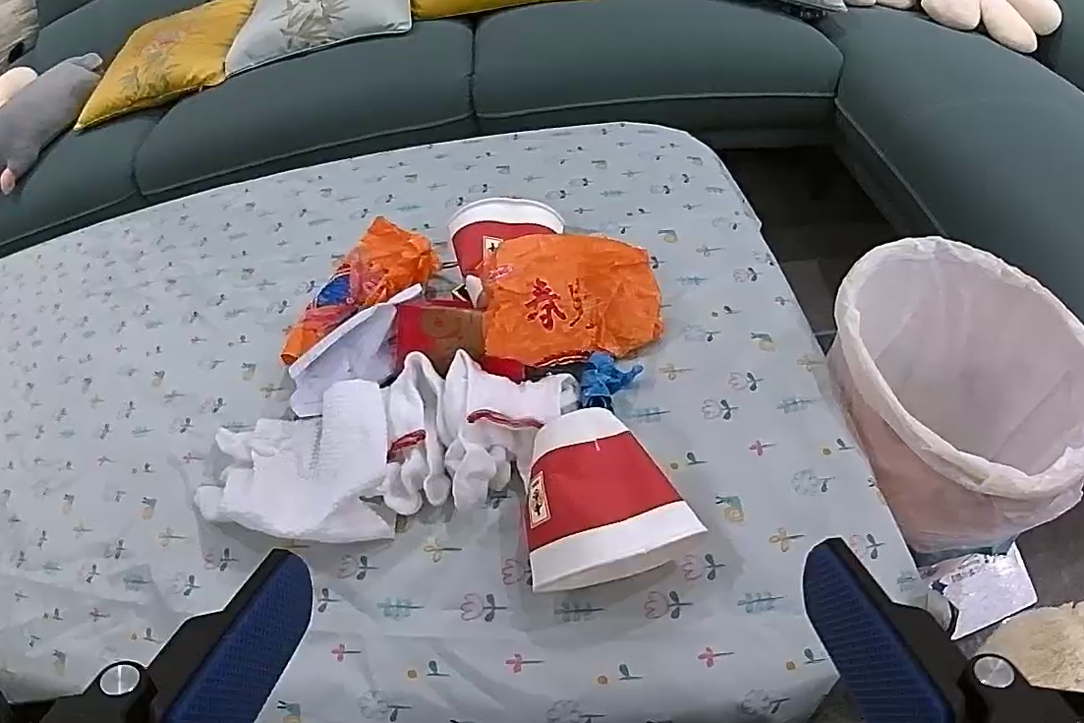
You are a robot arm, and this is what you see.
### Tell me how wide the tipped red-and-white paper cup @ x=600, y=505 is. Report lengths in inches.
roughly 3.0 in

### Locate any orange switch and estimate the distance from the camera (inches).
not in this picture

